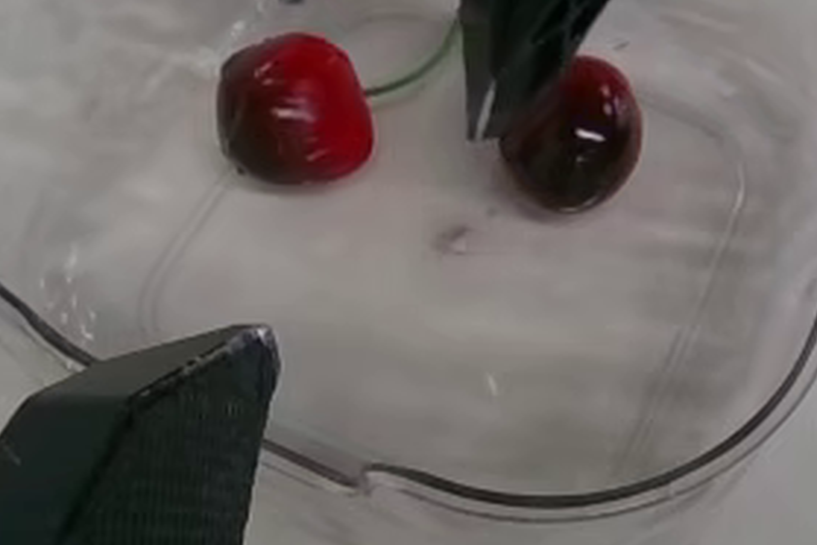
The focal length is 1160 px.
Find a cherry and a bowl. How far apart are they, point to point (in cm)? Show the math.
Cherry: pixel (288, 101), depth ~ 23.4 cm
Bowl: pixel (522, 402), depth ~ 23.2 cm
Offset across the image ~ 7.7 cm
Depth offset = 23.4 - 23.2 = 0.2 cm
Distance = sqrt(offset across the image**2 + depth offset**2) = sqrt(7.7**2 + 0.2**2) = 7.7 cm
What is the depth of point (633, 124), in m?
0.244
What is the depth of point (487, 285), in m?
0.245
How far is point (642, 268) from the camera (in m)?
0.250
